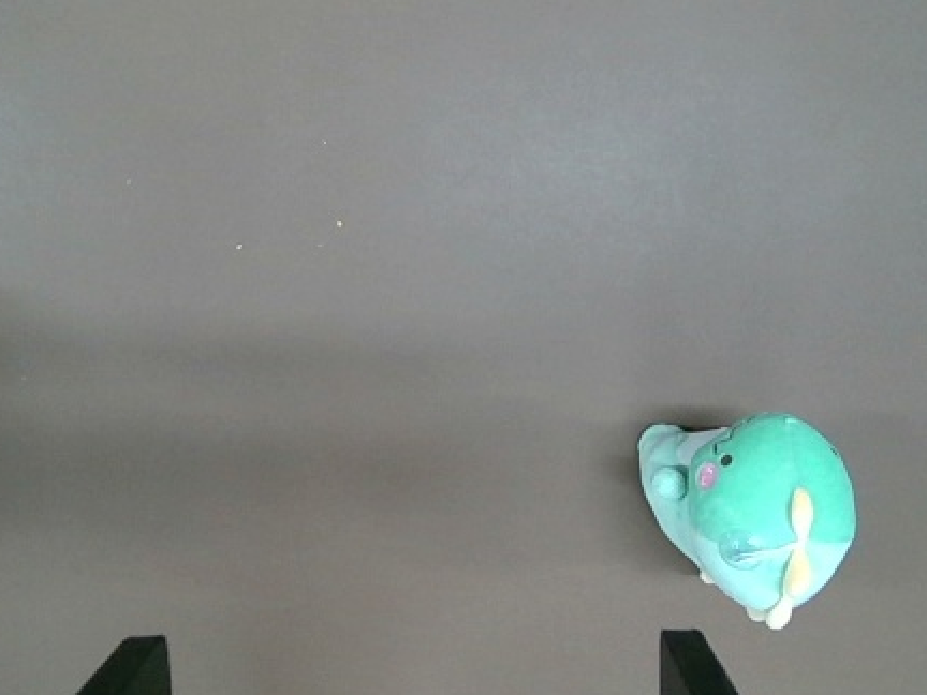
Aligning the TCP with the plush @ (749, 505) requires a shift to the right.
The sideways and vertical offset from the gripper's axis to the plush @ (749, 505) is 18.2 centimeters to the right and 7.5 centimeters down.
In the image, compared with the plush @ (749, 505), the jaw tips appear lower.
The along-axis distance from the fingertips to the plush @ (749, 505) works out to 32.8 centimeters.
